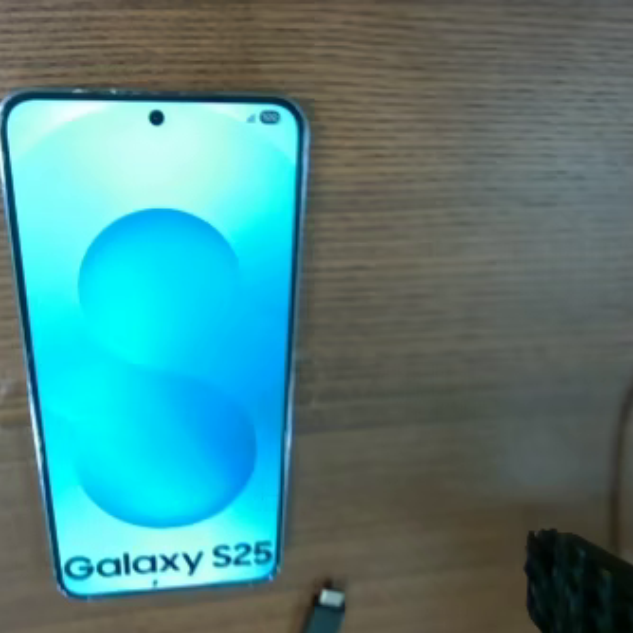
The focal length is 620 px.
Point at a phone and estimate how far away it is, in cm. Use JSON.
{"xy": [154, 179], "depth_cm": 14.5}
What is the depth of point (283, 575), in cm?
21.2
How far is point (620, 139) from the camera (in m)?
0.17
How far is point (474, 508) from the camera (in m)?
0.22
